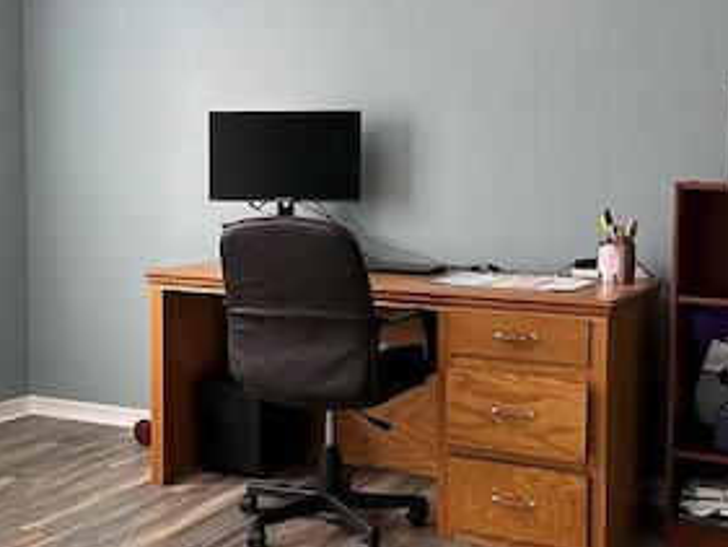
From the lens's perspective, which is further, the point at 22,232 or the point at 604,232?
the point at 22,232

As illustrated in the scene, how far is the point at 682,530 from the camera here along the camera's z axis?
3.51m

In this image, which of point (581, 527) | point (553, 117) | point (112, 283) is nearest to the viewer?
point (581, 527)

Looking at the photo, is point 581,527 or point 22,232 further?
point 22,232

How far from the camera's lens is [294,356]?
332cm

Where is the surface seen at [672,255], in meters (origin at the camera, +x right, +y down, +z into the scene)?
(0.89, -0.05, 3.51)

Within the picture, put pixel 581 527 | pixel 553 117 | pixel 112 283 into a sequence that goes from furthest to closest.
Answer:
1. pixel 112 283
2. pixel 553 117
3. pixel 581 527

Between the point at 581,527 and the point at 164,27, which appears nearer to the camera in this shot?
the point at 581,527

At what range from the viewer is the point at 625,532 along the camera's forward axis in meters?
3.54

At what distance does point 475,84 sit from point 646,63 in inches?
22.5

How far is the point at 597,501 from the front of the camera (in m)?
3.33

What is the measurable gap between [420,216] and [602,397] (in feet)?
3.81

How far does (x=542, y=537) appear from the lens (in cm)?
340

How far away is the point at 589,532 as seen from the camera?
3.35 meters

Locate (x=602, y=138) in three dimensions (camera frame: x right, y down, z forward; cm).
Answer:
(77, -44, 391)

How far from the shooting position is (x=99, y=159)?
478 cm

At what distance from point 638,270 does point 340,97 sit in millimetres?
1246

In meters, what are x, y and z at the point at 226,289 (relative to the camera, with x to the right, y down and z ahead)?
(-0.40, 0.04, 3.37)

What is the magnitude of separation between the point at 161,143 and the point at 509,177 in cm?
146

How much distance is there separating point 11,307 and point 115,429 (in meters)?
0.70

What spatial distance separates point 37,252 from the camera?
4949mm

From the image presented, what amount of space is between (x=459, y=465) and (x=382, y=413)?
0.83m

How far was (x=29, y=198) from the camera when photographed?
16.2 ft
